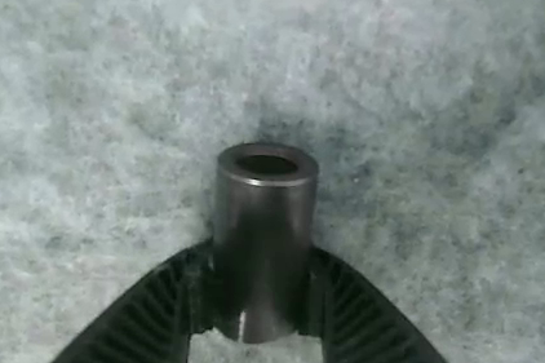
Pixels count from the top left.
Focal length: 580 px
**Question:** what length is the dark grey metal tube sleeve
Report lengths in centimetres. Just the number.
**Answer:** 3.9

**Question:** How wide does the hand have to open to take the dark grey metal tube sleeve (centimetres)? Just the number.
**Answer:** 1.8

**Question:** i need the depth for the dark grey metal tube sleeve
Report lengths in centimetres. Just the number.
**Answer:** 10.3

